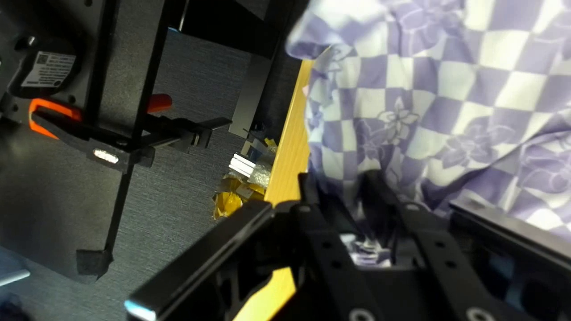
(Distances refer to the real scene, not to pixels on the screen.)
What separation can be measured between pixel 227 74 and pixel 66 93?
0.879m

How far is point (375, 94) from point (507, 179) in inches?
2.83

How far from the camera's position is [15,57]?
0.728 feet

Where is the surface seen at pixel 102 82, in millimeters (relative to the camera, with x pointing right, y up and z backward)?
(-152, 65, -273)

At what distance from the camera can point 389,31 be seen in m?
0.149

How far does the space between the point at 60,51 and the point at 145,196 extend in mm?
1148

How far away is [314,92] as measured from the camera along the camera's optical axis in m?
0.151

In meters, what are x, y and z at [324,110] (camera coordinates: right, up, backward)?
(0.018, 0.023, -0.148)

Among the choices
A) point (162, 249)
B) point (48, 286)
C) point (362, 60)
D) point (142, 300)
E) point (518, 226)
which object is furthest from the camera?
point (48, 286)

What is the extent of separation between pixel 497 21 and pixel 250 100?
2.996 feet

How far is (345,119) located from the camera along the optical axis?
5.77 inches

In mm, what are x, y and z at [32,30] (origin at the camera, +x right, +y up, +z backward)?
(-174, 90, -225)

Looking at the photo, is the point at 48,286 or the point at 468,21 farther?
the point at 48,286

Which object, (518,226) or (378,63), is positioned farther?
(378,63)

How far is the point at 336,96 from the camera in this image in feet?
0.480

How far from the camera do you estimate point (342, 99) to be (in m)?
0.147

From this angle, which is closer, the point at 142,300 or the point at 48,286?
the point at 142,300

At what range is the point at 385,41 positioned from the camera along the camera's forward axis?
5.87 inches

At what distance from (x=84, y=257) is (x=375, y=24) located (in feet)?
1.082

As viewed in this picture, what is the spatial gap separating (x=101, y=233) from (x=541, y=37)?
1.161 feet

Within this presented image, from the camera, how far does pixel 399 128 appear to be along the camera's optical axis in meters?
0.156

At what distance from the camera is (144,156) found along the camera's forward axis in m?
0.255

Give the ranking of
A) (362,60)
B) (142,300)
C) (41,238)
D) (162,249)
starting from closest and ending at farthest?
1. (142,300)
2. (362,60)
3. (41,238)
4. (162,249)
